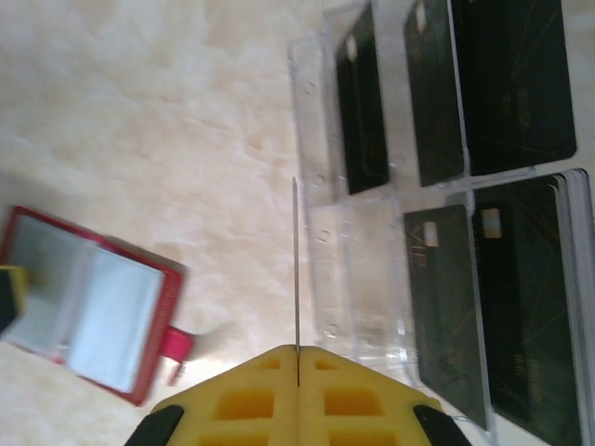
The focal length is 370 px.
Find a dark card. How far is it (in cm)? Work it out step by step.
Pixel: (360, 101)
Edge pixels: (352, 28), (369, 188)
Span in the image = √((369 - 352)² + (188 - 28)²) = 161 px
Actual span ≈ 8.3 cm
Depth = focal length · actual span / span in the image = 370 · 8.3 / 161 = 19.1 cm
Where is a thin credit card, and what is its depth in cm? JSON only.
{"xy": [511, 45], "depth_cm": 12.1}
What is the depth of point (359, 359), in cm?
23.7
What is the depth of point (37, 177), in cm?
28.7
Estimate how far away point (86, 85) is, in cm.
27.8
